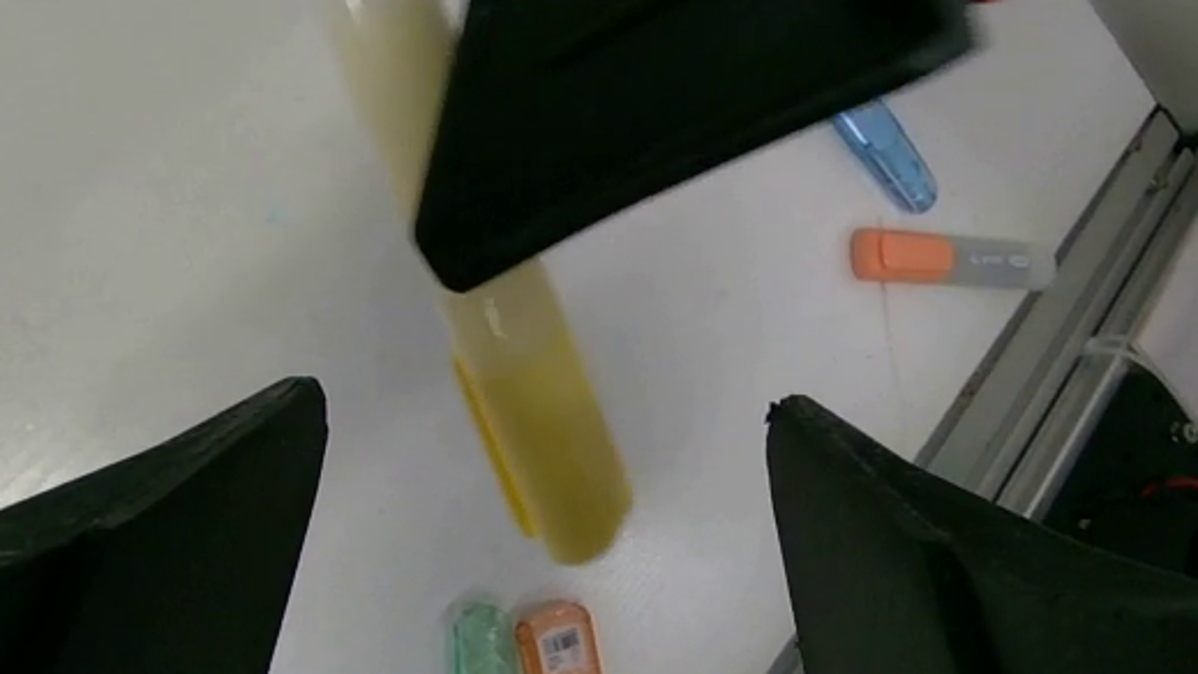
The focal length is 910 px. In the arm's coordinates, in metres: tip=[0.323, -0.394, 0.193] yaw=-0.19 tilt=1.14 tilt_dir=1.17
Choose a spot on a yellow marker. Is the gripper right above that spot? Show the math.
Yellow marker: at (518, 365)
Spot straight below the gripper: (535, 408)
Gap right in the image ≈ -0.003 m
Gap up in the image ≈ 0.006 m
Image right, in the arm's axes = (cos(yaw), sin(yaw)) = (cos(-0.19), sin(-0.19)) = (0.982, -0.189)
Image up, in the arm's axes = (-sin(yaw), cos(yaw)) = (0.189, 0.982)
Move = gap right · image right + gap up · image up = -0.003 · (0.982, -0.189) + 0.006 · (0.189, 0.982) = (-0.002, 0.006) m
New position = tip + move = (0.323, -0.394) + (-0.002, 0.006) = (0.321, -0.388) m
Length of the move = √((-0.002)² + 0.006²) = 0.006 m
Lined up (within 0.02 m)? 0.006 < 0.02, so yes
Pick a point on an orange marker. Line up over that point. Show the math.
Orange marker: at (882, 252)
Spot straight below the gripper: (535, 408)
Gap right in the image ≈ 0.220 m
Gap up in the image ≈ 0.089 m
Image right, in the arm's axes = (cos(yaw), sin(yaw)) = (cos(-0.19), sin(-0.19)) = (0.982, -0.189)
Image up, in the arm's axes = (-sin(yaw), cos(yaw)) = (0.189, 0.982)
Move = gap right · image right + gap up · image up = 0.220 · (0.982, -0.189) + 0.089 · (0.189, 0.982) = (0.233, 0.046) m
New position = tip + move = (0.323, -0.394) + (0.233, 0.046) = (0.556, -0.348) m
Length of the move = √(0.233² + 0.046²) = 0.237 m
Already lined up (within 0.02 m)? 0.237 ≥ 0.02, so no
